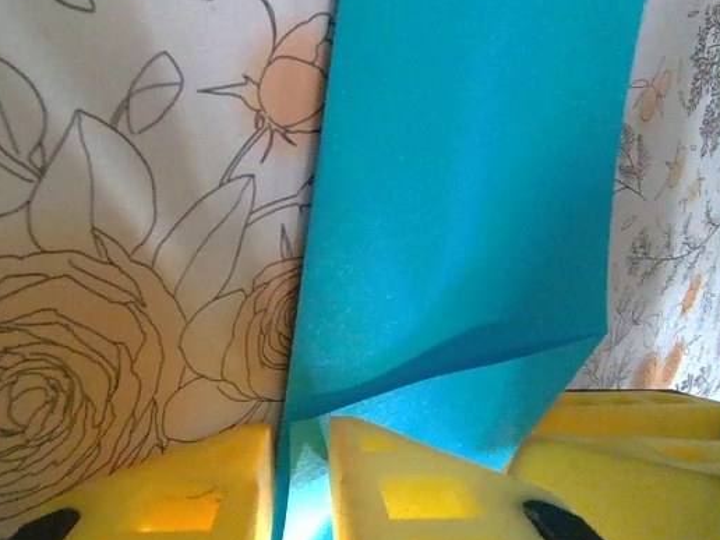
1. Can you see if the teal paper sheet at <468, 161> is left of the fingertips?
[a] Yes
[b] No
[b]
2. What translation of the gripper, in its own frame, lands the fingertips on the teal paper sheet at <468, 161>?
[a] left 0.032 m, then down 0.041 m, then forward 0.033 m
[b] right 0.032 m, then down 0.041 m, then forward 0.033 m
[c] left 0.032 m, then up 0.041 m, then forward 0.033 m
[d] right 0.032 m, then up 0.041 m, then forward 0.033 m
[d]
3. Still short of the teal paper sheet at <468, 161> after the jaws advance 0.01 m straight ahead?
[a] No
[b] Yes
[b]
